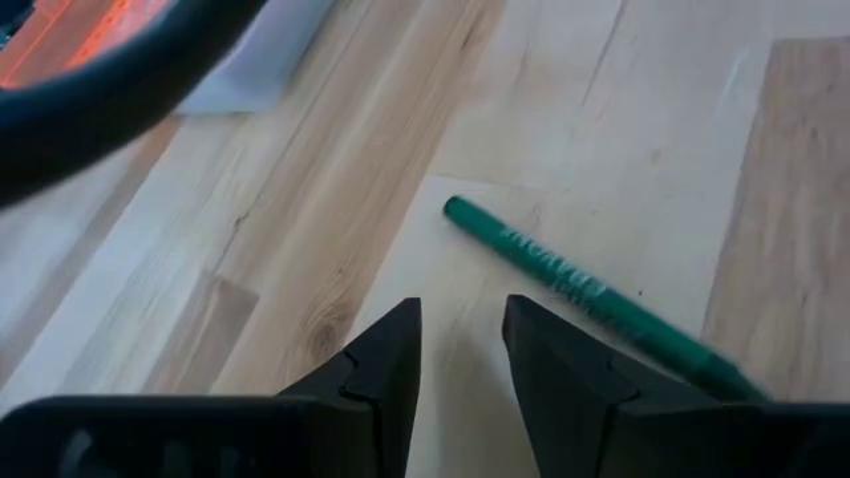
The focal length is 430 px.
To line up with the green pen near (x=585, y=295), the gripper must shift right.
